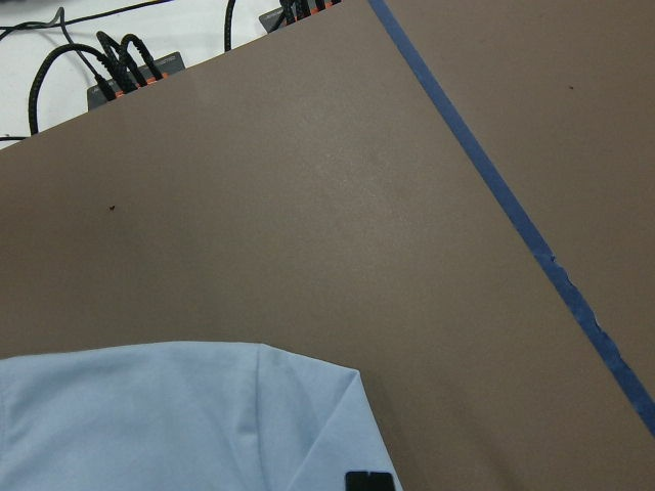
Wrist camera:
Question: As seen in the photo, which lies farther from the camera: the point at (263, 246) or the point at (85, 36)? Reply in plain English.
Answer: The point at (85, 36) is the more distant one.

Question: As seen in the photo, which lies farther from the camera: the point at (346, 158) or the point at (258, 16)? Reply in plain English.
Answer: The point at (258, 16) is the more distant one.

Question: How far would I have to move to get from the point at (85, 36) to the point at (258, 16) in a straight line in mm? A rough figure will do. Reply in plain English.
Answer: 181 mm

